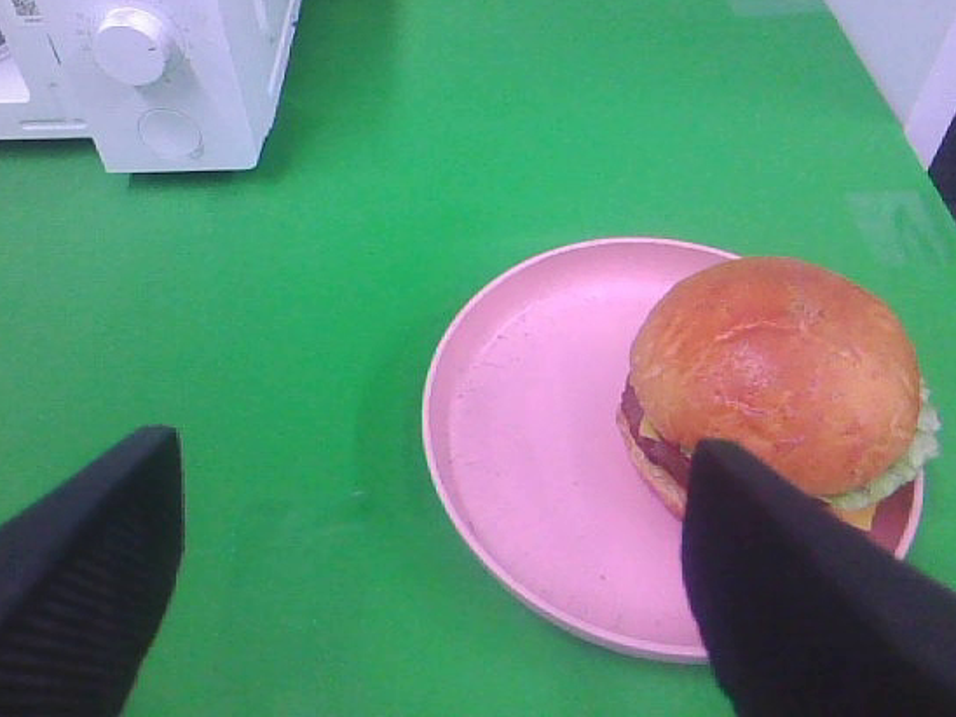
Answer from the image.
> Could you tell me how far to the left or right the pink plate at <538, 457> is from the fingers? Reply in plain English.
Measured sideways from the fingers, the position of the pink plate at <538, 457> is 4.7 centimetres to the right.
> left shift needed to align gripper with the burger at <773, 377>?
No
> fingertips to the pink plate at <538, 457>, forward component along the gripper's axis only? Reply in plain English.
Looking down the gripper's axis, the fingertips are behind the pink plate at <538, 457> by 22.8 centimetres.
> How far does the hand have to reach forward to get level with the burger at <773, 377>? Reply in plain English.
The along-axis distance from the fingertips to the burger at <773, 377> works out to 15.3 centimetres.
